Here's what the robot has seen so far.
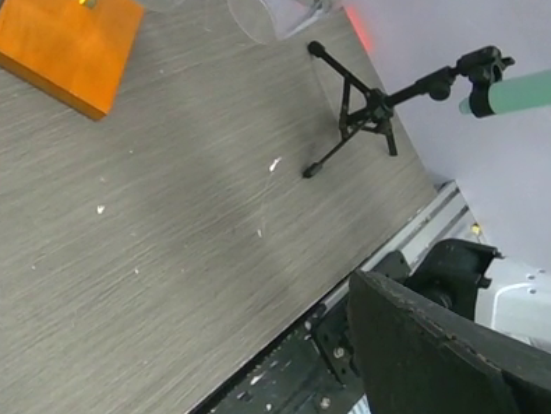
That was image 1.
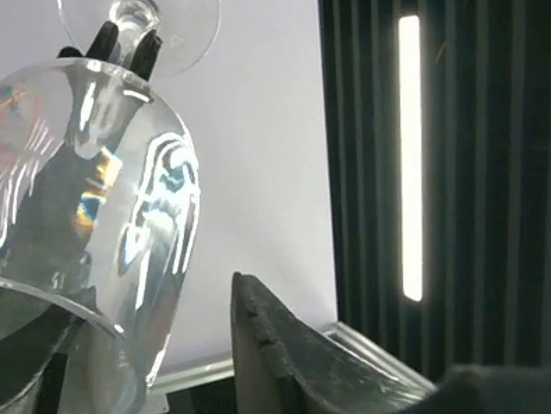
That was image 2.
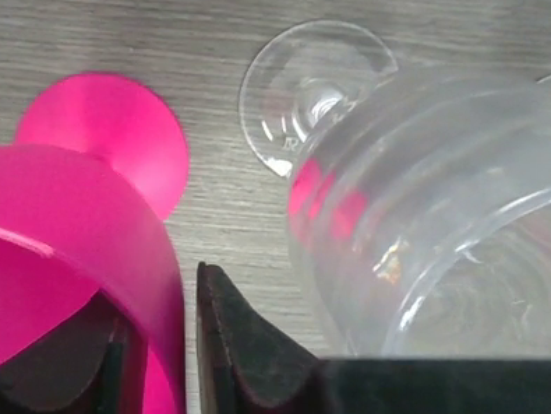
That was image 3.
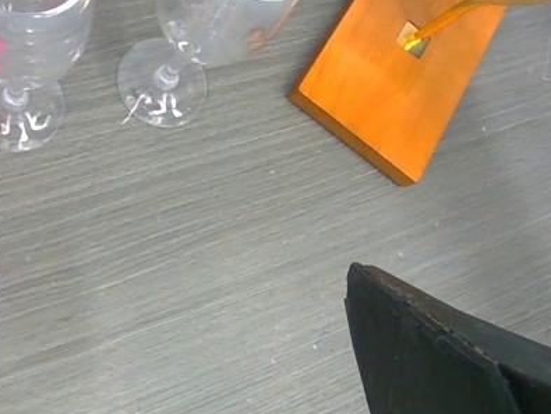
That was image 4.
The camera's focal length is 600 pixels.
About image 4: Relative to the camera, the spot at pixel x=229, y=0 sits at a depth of 27.6 centimetres.
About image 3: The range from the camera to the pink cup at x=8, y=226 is 8.8 centimetres.
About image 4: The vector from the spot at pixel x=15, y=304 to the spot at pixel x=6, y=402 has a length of 6.0 centimetres.
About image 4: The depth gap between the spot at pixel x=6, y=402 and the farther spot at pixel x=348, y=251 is 12.2 centimetres.
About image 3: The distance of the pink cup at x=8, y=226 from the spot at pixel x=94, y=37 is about 16.3 centimetres.
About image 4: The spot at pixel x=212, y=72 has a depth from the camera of 45.5 centimetres.
